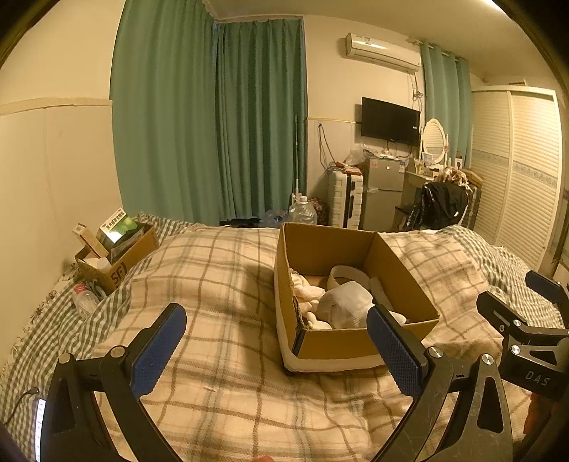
Input: Work out how far the spot at (x=168, y=106) is from the camera's viewpoint. Measure in inches. Round it. Tell me briefly.
Output: Depth: 40 in.
Input: How far into the scene is the smaller cardboard box, counting from the camera in inches? Round it. Tell me briefly.
Output: Maybe 16 in.
Input: Does this frame include the open cardboard box?
Output: Yes
Input: At which pixel can you see a small fridge, and how far away, in inches?
Output: (x=382, y=194), 73 in
